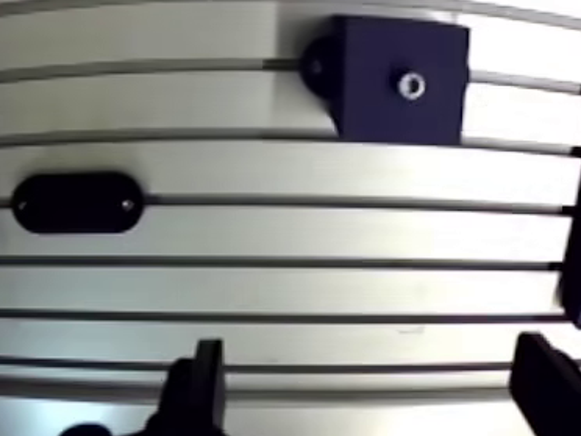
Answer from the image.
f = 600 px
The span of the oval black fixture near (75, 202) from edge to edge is forty-five millimetres.
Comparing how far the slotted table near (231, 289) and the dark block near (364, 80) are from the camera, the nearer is the dark block.
